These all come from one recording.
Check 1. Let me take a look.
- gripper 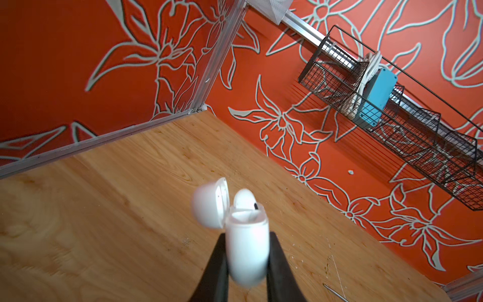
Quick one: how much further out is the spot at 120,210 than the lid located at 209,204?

~0.165 meters

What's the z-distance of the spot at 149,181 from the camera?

~0.310 meters

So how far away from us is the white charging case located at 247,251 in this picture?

~0.072 meters

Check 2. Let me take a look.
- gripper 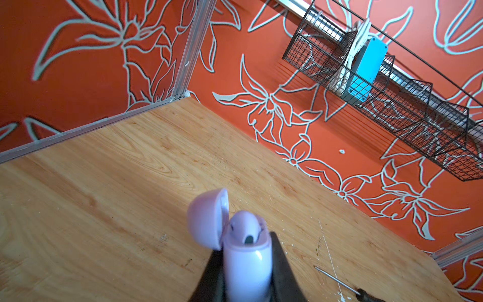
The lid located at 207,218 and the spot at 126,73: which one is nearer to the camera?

the lid located at 207,218

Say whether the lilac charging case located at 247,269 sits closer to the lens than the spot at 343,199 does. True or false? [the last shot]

true

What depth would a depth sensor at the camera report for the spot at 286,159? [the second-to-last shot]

~0.680 meters

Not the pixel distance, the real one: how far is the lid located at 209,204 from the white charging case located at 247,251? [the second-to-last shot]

~0.027 meters

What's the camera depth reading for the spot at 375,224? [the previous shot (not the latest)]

~0.667 meters

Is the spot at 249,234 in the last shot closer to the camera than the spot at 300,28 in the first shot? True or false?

true

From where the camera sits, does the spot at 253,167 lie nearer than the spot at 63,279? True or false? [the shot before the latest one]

false

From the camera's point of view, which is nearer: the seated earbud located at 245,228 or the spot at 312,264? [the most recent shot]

the seated earbud located at 245,228

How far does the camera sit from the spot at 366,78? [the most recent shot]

~0.408 meters

